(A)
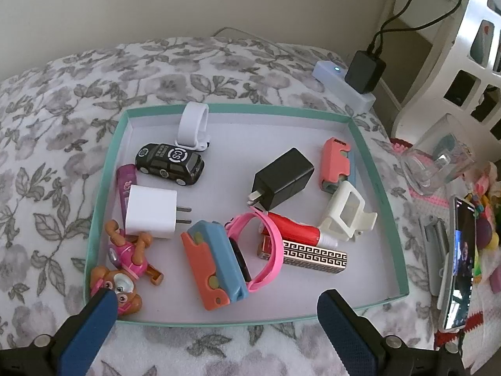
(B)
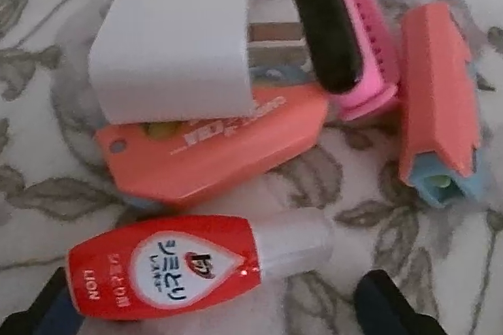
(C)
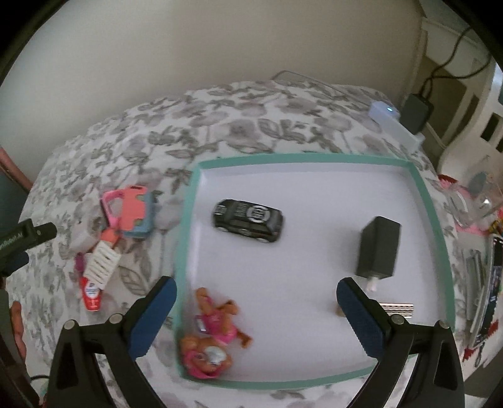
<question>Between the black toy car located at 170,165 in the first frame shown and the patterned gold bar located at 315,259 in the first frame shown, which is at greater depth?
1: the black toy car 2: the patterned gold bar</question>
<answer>1</answer>
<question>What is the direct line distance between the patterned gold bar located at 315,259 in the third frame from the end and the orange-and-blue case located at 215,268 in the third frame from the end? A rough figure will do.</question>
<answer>3 inches</answer>
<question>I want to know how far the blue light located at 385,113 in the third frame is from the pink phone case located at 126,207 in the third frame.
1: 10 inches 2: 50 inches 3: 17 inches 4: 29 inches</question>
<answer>3</answer>
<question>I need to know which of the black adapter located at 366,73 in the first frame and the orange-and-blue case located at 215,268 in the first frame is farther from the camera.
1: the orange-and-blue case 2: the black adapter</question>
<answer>2</answer>
